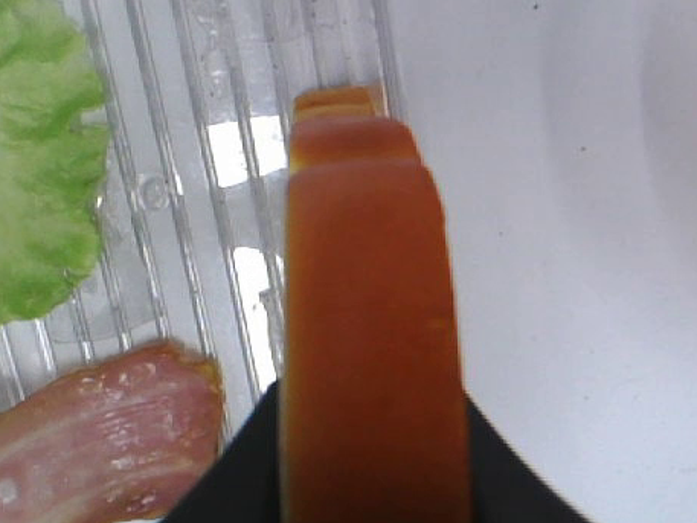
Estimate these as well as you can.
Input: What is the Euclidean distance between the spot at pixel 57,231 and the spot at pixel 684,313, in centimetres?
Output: approx. 17.3 centimetres
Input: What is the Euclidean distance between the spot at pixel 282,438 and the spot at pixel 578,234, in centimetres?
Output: approx. 15.1 centimetres
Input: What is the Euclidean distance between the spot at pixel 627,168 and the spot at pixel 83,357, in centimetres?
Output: approx. 15.8 centimetres
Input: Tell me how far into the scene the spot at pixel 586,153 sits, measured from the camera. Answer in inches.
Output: approx. 7.9 inches
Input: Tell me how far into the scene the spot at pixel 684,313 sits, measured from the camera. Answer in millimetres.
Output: approx. 213 millimetres
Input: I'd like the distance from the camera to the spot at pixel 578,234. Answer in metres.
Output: approx. 0.207 metres
